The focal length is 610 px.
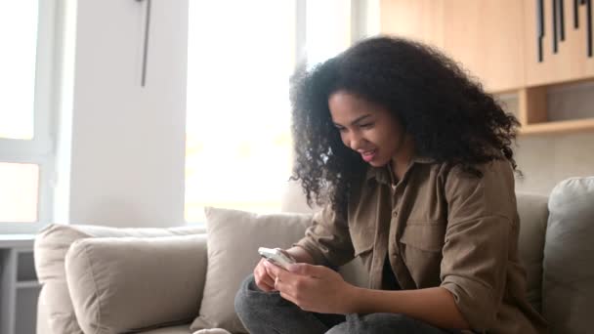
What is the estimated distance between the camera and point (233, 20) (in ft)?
9.67

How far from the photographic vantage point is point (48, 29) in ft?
7.86

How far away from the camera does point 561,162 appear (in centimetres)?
221

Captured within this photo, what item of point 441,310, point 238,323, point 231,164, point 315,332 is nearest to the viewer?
point 441,310

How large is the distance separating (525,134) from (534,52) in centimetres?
28

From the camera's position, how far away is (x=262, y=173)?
118 inches

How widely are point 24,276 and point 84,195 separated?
0.36 meters

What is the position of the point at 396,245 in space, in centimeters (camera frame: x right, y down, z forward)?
(21, 17, 132)

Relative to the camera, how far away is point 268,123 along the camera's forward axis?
3.00 meters

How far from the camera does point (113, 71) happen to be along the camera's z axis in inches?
92.6

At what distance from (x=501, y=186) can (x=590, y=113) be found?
112cm

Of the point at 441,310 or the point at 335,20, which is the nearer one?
the point at 441,310

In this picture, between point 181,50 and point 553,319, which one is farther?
point 181,50

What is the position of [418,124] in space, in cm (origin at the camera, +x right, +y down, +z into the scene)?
(26, -9, 129)

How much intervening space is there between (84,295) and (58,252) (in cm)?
18

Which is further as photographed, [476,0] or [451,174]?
[476,0]

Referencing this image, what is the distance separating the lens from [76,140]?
88.9 inches

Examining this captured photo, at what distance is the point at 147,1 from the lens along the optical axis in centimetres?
244

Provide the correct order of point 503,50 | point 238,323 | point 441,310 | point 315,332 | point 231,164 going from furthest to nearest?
point 231,164, point 503,50, point 238,323, point 315,332, point 441,310

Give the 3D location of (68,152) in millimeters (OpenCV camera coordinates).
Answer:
(-843, -52, 2270)

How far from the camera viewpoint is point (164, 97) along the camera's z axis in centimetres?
249

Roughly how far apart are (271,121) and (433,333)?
2032mm

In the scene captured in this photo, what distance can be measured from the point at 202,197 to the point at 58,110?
2.42ft
